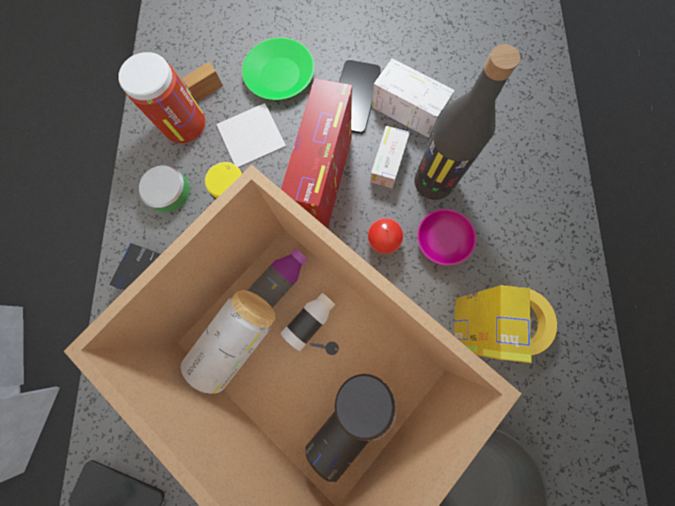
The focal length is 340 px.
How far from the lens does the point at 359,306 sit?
593 millimetres

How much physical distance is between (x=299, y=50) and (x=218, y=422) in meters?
0.70

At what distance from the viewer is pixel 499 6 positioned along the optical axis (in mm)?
726

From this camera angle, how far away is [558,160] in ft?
2.11

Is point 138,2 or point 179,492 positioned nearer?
point 179,492

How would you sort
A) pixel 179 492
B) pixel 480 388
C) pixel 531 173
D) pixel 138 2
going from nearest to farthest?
pixel 480 388 → pixel 179 492 → pixel 531 173 → pixel 138 2

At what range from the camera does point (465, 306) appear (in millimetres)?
536

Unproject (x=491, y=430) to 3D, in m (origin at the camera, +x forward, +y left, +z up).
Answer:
(0.346, -0.157, -0.181)

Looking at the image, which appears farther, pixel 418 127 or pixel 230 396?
pixel 418 127

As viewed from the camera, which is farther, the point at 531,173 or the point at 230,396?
the point at 531,173

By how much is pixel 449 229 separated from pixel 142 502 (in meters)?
0.68

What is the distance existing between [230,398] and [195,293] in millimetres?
194

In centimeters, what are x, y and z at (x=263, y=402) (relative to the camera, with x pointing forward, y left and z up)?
(56.3, 12.3, -24.9)

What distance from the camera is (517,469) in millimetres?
516

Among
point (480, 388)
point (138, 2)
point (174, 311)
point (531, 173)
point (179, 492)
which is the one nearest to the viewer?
point (480, 388)

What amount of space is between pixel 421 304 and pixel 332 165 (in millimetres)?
284

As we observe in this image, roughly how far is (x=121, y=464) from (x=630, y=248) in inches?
35.30

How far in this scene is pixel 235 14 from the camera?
0.75 meters

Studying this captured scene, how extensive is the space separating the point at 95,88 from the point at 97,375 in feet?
5.19

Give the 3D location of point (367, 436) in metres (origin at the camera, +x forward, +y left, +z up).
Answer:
(0.446, -0.039, -0.242)

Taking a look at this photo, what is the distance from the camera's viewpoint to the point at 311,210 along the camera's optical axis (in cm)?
50.5

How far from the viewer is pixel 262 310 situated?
50.2 cm

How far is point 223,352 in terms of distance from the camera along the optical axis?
1.568 ft
